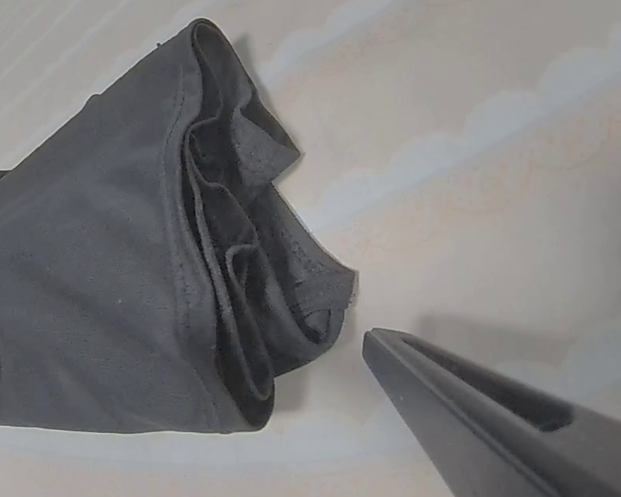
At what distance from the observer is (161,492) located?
6.01 inches

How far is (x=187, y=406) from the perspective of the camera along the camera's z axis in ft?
0.46

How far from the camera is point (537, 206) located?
122 millimetres

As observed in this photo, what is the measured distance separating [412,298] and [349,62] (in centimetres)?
9.4

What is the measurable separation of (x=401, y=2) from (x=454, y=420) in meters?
0.15

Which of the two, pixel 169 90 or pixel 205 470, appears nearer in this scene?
pixel 205 470

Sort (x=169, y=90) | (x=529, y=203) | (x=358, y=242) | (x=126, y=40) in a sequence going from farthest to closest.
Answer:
(x=126, y=40) → (x=169, y=90) → (x=358, y=242) → (x=529, y=203)

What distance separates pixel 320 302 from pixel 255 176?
5.4 cm

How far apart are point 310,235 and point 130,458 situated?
122 millimetres

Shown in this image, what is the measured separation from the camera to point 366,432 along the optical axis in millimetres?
130

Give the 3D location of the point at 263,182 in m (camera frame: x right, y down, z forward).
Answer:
(-0.018, -0.025, 0.158)

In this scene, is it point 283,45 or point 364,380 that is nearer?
point 364,380

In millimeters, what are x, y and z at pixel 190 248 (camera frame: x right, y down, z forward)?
(-41, 1, 140)

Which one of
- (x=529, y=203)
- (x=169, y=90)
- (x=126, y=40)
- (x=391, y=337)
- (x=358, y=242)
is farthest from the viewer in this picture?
(x=126, y=40)

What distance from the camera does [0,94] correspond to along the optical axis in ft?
1.12

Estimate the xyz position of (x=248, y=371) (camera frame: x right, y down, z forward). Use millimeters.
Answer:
(-18, 40, 133)

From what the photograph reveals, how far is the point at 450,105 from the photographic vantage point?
13.9cm

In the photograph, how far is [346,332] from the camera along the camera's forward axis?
0.14 metres

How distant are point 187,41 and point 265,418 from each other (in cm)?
15.7

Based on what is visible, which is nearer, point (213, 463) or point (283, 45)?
point (213, 463)

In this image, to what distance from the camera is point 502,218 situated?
0.13 meters

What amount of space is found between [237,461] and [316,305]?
0.06 metres

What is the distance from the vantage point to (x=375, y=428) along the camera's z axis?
130mm
